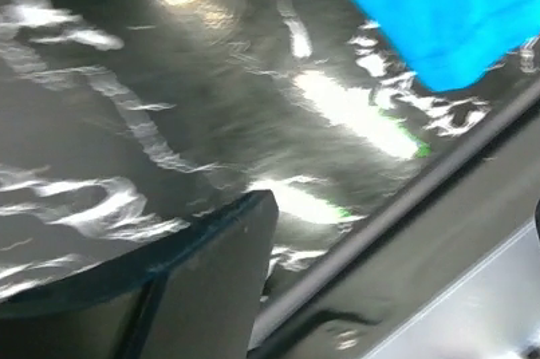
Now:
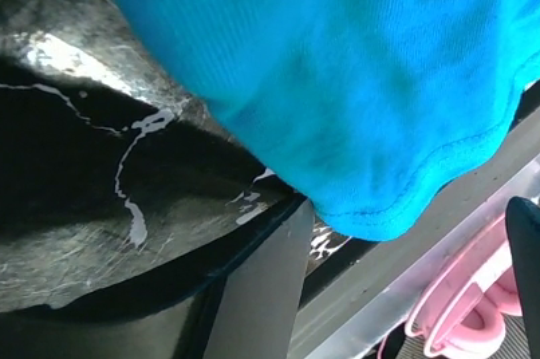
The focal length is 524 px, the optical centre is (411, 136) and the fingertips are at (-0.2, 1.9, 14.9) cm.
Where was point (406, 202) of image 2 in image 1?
[468, 51]
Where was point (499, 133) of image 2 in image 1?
[537, 4]
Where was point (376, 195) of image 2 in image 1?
[439, 38]
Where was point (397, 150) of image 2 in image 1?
[449, 5]
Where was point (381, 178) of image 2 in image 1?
[440, 24]
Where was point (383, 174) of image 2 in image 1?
[444, 23]
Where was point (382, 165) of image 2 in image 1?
[440, 15]
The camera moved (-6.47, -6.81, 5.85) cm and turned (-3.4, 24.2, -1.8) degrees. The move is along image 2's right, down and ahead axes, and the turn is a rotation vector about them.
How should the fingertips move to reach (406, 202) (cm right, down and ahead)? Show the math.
Match in image 1: (468, 51)
Lens distortion: small
Corrected for the turn = (468, 51) rotated by (3.4, -24.2, 1.8) degrees = (244, 12)
Disparity in y = 12 − 202 = -190 px
Pixels from centre = 12 − 136 = -124 px
Depth = (focal length × move down − pixels from centre × move ahead) ÷ disparity = (524 × (-6.81) − (-124) × 5.85) ÷ (-190) = (-3568.44 − (-725.4)) ÷ (-190) = -2843.04 ÷ (-190) = 15.0 cm
Right of the camera = (x − centre x) × depth ÷ focal length = (406 − 411) × 15.0 ÷ 524 = -0.1 cm
Down from the camera = (y − centre y) × depth ÷ focal length = (202 − 136) × 15.0 ÷ 524 = 1.9 cm
From the fingertips = (right, down, depth) − fingertips = (-0.1, 1.9, 15.0) − (-0.2, 1.9, 14.9) = (0.1, 0.0, 0.1) cm
Between the fingers? yes
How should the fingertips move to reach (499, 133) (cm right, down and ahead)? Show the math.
Match in image 1: (537, 4)
Lens distortion: small
Corrected for the turn = (537, 4) rotated by (3.4, -24.2, 1.8) degrees = (317, -28)
Disparity in x = 317 − 499 = -182 px
Pixels from centre = 317 − 411 = -94 px
Depth = (focal length × move right − pixels from centre × move ahead) ÷ disparity = (524 × (-6.47) − (-94) × 5.85) ÷ (-182) = (-3390.28 − (-549.9)) ÷ (-182) = -2840.38 ÷ (-182) = 15.6 cm
Right of the camera = (x − centre x) × depth ÷ focal length = (499 − 411) × 15.6 ÷ 524 = 2.6 cm
Down from the camera = (y − centre y) × depth ÷ focal length = (133 − 136) × 15.6 ÷ 524 = -0.1 cm
From the fingertips = (right, down, depth) − fingertips = (2.6, -0.1, 15.6) − (-0.2, 1.9, 14.9) = (2.8, -2.0, 0.7) cm
Between the fingers? no
